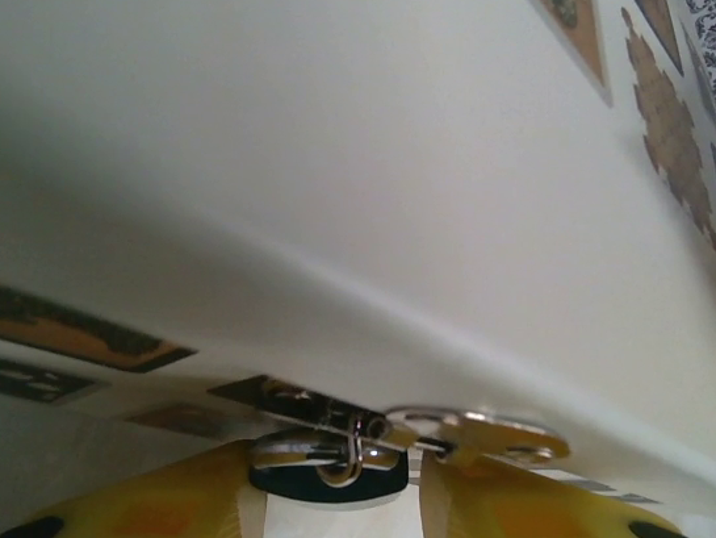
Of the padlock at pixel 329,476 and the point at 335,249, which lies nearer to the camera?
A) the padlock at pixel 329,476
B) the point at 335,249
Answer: B
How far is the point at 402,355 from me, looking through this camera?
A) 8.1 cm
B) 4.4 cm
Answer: B
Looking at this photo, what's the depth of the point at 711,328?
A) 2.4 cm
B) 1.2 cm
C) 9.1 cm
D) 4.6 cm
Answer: C
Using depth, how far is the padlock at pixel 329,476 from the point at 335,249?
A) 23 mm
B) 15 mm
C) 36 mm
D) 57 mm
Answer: D
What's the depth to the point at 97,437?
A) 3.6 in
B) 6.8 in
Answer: A
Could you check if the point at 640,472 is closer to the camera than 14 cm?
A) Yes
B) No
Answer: A
